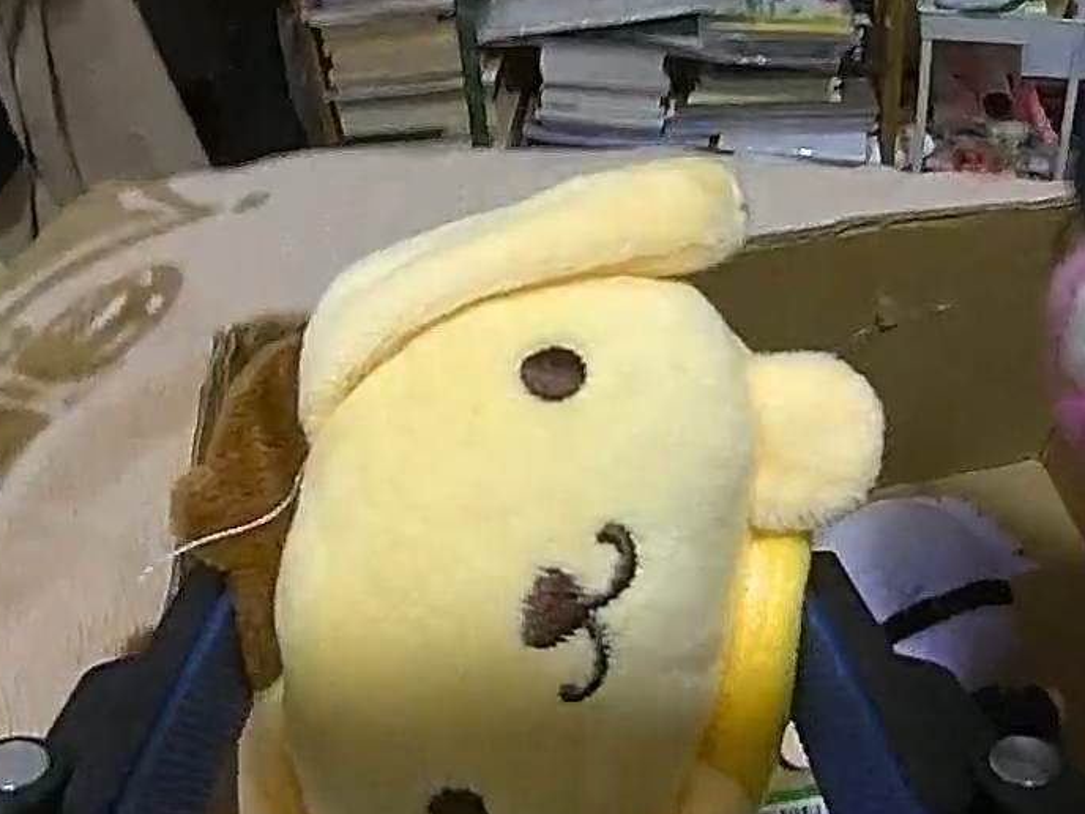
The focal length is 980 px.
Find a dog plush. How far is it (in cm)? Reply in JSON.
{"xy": [562, 502], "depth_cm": 9.3}
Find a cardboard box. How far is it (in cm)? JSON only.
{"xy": [929, 303], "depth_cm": 24.2}
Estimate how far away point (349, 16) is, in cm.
103.2
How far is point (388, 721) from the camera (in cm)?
9.1
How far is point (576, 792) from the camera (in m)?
0.09
